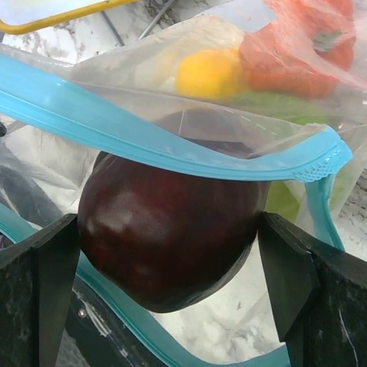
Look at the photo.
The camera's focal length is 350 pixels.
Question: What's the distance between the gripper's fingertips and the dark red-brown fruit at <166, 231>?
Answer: 1.4 inches in a straight line.

